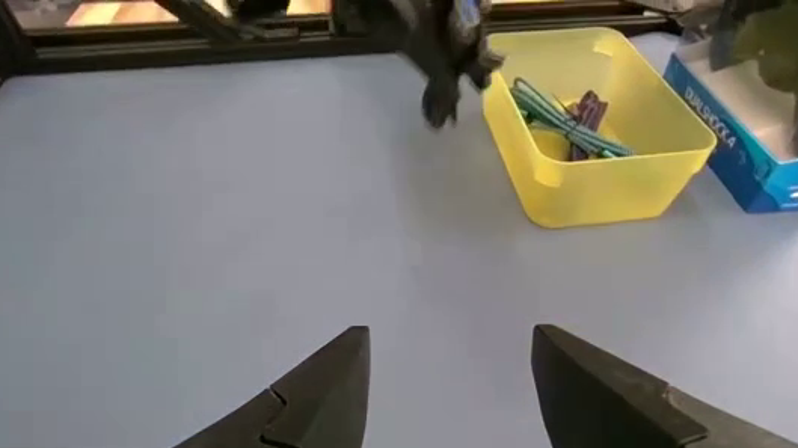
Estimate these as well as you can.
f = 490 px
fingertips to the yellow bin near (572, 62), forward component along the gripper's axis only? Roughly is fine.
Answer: 0.38 m
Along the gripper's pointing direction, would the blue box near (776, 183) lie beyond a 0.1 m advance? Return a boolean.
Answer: true
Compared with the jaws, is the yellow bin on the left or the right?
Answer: right
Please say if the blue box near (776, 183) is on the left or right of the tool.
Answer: right
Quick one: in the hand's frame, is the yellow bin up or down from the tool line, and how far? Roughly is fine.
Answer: 0.07 m up
